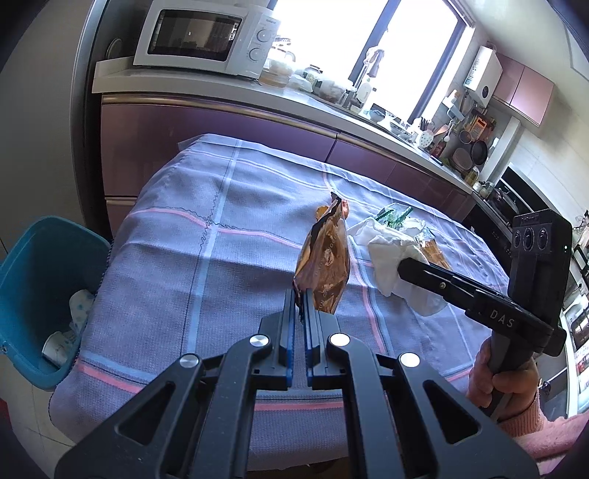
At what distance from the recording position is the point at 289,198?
308 millimetres

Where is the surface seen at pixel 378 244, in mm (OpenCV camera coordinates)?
(65, 5, 173)

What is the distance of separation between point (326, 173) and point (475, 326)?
39.2 centimetres

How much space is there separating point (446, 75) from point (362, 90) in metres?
1.031

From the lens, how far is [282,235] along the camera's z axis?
24.9 centimetres

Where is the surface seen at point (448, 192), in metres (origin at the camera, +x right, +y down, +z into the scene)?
(0.998, -0.302, 1.239)

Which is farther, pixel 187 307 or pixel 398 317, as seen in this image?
pixel 398 317

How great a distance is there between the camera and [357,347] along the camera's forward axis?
7.4 cm

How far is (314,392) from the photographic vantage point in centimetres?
14.0

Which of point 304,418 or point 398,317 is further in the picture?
point 398,317

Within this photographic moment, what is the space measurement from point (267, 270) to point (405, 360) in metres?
0.153

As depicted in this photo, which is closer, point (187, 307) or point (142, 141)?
point (187, 307)

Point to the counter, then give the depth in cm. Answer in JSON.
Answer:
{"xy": [228, 90], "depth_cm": 47.2}

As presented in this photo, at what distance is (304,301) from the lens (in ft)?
0.349

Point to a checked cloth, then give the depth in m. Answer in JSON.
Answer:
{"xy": [206, 228], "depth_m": 0.213}

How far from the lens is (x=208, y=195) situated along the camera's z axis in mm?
243

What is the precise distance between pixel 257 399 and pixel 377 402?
0.109 metres

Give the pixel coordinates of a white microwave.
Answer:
(209, 37)

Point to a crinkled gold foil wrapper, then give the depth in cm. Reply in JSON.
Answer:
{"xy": [324, 265], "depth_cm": 12.7}

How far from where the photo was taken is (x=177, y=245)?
0.178 metres

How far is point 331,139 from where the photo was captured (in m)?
0.691
